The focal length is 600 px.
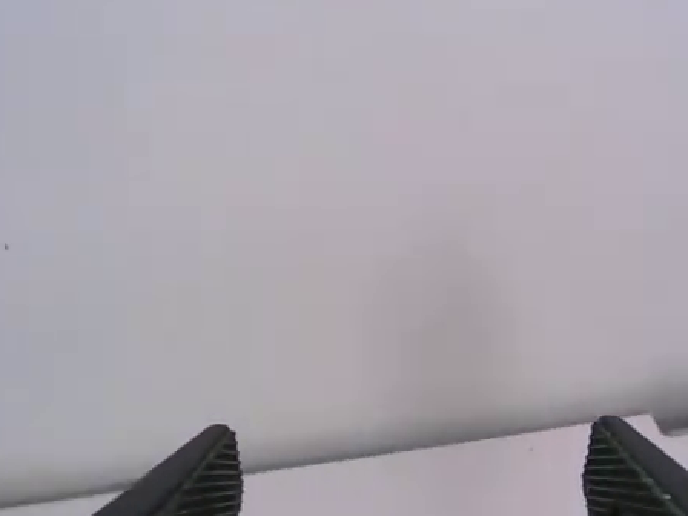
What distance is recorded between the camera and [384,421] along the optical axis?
2.007ft

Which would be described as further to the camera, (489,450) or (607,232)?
(489,450)

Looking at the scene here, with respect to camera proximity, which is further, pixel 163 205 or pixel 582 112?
pixel 163 205

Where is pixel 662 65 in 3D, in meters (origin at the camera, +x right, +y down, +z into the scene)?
(0.234, -0.142, 0.412)

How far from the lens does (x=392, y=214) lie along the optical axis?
48.7cm

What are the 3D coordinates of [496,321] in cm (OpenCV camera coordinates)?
(14.1, 5.9, 54.2)

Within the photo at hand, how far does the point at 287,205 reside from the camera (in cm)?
48.6

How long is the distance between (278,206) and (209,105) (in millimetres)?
94

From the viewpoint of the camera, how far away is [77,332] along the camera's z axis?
563mm

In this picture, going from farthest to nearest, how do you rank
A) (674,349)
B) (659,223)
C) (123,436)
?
(123,436) → (674,349) → (659,223)

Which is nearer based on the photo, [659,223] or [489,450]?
[659,223]

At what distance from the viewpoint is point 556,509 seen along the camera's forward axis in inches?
20.23

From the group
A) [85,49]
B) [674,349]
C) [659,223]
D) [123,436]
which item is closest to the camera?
[85,49]

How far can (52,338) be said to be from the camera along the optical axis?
567 mm

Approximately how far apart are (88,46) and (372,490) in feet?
1.45

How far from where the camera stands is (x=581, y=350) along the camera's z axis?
1.832 feet

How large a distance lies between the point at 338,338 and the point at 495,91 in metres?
0.26

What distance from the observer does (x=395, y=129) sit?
449mm

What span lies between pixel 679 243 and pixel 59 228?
518mm

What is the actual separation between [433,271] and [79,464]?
16.76 inches

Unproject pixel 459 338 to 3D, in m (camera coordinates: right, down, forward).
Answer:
(0.108, 0.075, 0.554)

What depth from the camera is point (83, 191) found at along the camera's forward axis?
48.8 centimetres

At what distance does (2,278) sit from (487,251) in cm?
40.8
